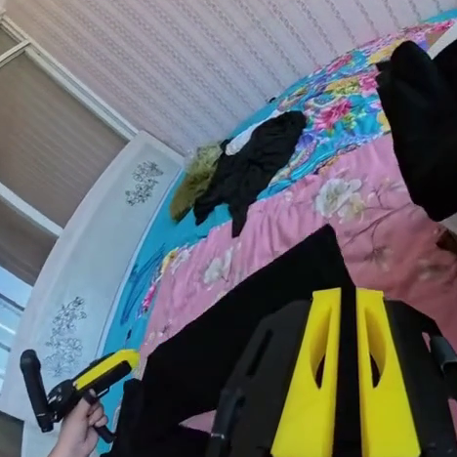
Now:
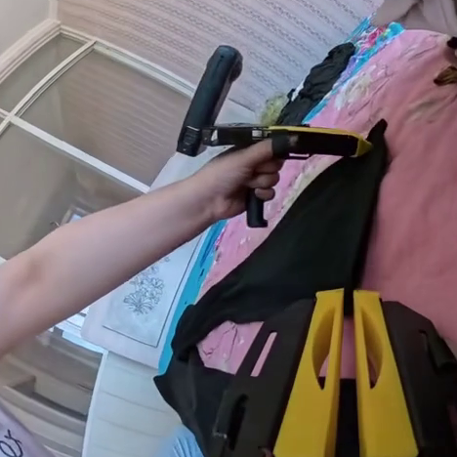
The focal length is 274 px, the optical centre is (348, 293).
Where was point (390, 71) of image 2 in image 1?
[384, 202]
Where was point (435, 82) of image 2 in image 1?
[437, 244]
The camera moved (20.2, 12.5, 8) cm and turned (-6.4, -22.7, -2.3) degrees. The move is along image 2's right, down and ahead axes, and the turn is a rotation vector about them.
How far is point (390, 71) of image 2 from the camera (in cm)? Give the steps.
Same point in image 1: (384, 202)
Lens distortion: too large to triangulate
Depth ≈ 34.6 cm
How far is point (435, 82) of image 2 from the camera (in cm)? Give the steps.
Same point in image 1: (437, 244)
Lens distortion: too large to triangulate
Depth ≈ 24.9 cm
